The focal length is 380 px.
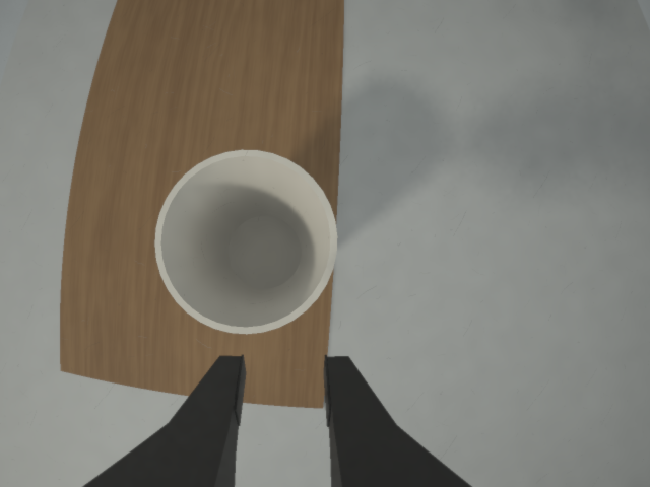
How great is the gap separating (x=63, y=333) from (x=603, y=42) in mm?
594

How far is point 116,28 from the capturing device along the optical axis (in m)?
0.265

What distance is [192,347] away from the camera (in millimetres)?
251

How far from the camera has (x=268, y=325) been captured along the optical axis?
156mm

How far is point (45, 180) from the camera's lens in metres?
0.252

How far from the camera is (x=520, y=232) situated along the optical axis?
0.275m

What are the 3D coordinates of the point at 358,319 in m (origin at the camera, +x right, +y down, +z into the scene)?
(0.023, 0.053, 0.261)

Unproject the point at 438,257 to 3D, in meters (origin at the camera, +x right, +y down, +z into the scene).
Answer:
(0.082, 0.010, 0.268)

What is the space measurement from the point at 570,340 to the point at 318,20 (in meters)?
0.339

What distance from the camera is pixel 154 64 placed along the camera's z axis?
0.867ft

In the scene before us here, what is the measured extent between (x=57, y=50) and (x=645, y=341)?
2.076 feet

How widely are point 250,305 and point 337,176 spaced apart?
117 mm

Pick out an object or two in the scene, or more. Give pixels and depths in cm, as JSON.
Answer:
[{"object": "cup", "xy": [246, 241], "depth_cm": 25.5}]

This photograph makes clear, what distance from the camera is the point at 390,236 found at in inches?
10.52

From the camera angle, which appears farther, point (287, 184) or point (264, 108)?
point (264, 108)

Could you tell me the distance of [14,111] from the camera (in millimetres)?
254

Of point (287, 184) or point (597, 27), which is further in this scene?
point (597, 27)

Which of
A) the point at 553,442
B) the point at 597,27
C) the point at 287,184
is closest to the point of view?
the point at 287,184
